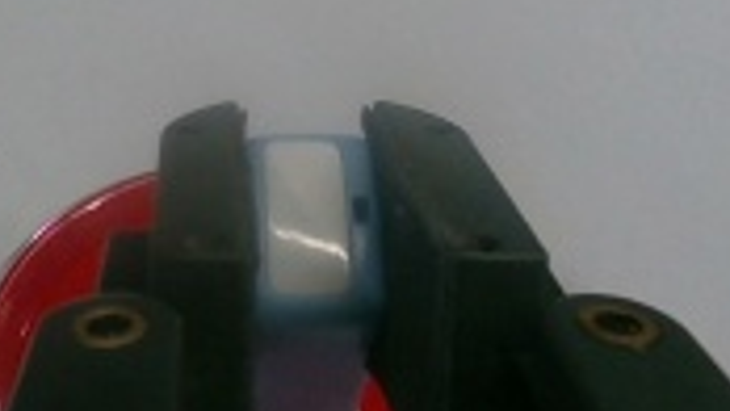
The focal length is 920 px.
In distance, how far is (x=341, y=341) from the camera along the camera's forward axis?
0.091 meters

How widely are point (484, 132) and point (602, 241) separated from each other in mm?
30

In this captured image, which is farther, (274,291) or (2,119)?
(2,119)

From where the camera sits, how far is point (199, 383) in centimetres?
7.8

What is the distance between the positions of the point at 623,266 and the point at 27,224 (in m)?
0.108

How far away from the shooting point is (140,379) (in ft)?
0.210

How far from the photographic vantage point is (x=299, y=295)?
0.088 meters

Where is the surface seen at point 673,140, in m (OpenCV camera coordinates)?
(0.060, -0.013, 0.192)

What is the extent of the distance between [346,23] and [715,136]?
3.05 inches

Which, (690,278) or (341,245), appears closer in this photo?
(341,245)

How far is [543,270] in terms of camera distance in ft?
0.254

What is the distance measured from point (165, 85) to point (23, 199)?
0.122 ft

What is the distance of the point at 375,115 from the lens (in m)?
0.100

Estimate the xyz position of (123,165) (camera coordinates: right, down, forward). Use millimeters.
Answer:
(-46, -7, 168)

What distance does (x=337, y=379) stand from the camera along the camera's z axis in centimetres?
9.6

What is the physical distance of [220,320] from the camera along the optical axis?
0.076 m

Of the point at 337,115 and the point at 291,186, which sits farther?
the point at 337,115

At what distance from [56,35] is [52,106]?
0.019 m

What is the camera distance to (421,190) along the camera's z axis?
0.278 ft

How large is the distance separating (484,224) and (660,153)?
11.9cm

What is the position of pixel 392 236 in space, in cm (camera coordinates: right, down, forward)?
(0.2, 0.3, 8.8)
